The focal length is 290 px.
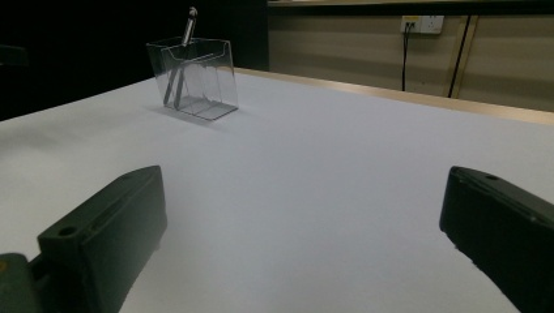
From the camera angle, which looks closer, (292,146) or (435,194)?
(435,194)

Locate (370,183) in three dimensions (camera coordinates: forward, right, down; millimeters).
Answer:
(261, 87, 25)

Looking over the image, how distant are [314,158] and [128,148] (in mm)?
233

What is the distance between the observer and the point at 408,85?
1.417 meters

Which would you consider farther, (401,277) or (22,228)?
(22,228)

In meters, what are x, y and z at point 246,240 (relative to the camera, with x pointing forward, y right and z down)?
(0.214, -0.023, 0.064)

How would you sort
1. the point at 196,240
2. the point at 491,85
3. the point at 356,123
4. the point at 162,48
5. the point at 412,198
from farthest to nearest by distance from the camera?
the point at 491,85 > the point at 162,48 > the point at 356,123 > the point at 412,198 > the point at 196,240

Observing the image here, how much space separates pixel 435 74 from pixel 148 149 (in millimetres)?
1385

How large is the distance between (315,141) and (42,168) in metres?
0.321

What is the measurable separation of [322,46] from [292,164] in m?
1.445

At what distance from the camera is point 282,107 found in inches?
17.05

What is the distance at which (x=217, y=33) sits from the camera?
3.925 feet

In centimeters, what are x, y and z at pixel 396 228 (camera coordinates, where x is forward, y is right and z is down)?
(21.2, 9.0, 5.5)

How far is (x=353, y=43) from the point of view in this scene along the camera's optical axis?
1.477 meters

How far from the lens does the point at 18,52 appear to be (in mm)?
371

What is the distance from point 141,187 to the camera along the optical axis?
0.076 metres

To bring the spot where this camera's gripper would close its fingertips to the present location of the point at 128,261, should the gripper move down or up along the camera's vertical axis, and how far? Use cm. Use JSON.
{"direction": "down", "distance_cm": 2.0}

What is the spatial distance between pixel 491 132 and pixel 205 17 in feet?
3.609

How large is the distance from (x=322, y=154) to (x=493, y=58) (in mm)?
1295

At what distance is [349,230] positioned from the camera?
0.214 metres

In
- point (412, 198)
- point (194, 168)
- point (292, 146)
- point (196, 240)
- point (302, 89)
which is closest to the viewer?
point (196, 240)

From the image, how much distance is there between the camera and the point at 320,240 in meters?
0.208

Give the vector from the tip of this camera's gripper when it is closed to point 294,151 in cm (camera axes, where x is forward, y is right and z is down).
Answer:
(20.6, 1.2, -1.1)

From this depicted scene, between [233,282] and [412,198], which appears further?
[412,198]

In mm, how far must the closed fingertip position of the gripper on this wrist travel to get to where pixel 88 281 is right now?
75

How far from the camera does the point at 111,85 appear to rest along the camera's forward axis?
0.893m

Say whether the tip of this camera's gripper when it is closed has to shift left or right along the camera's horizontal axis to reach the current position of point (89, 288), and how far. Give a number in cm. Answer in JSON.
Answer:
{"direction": "left", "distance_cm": 4.7}
